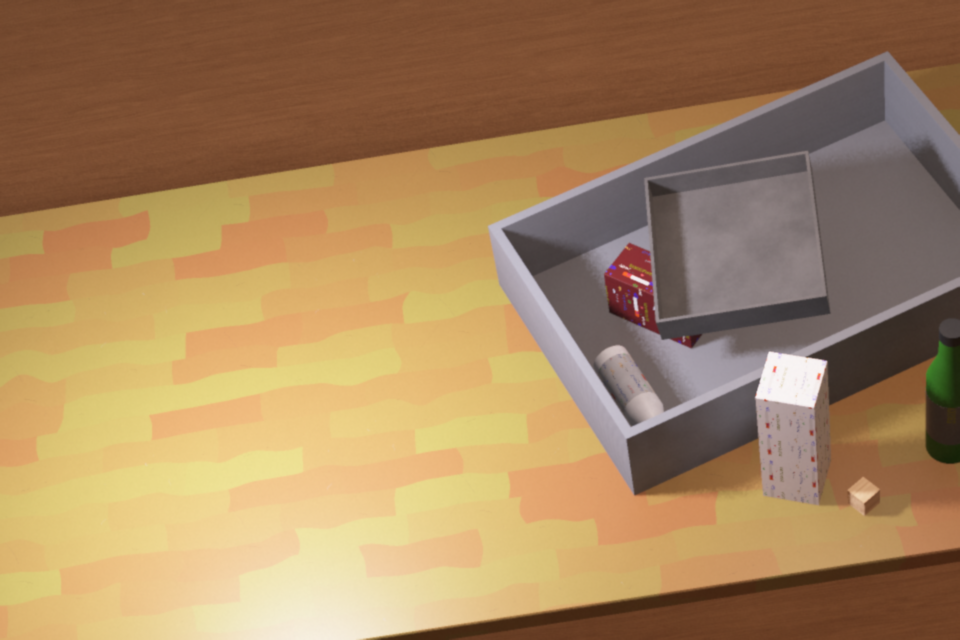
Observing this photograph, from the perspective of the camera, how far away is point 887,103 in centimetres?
349.9

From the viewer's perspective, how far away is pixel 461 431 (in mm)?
3293

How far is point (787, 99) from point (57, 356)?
1042 mm

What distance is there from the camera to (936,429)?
3120 mm

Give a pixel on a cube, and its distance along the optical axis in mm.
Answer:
[863, 496], 3116 mm

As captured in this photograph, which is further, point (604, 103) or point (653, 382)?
point (604, 103)

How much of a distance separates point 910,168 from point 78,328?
1.152 m

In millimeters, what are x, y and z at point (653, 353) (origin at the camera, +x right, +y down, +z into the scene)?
(226, 44, 3329)

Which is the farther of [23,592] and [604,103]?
[604,103]

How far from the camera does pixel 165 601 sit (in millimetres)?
3186

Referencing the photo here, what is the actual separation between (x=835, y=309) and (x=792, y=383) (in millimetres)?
341

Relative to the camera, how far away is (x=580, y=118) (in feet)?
15.398

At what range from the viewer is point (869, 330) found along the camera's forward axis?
10.389 feet

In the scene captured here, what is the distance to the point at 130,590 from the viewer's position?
3.203 m

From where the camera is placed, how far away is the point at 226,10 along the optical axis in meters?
5.000

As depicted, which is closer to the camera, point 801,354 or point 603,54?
point 801,354

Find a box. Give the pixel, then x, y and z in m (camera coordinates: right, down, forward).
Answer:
(794,428), at (0.373, 0.129, 3.040)

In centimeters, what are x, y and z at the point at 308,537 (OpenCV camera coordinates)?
(-21.6, 27.4, 321.9)

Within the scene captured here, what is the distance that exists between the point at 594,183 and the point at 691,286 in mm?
205
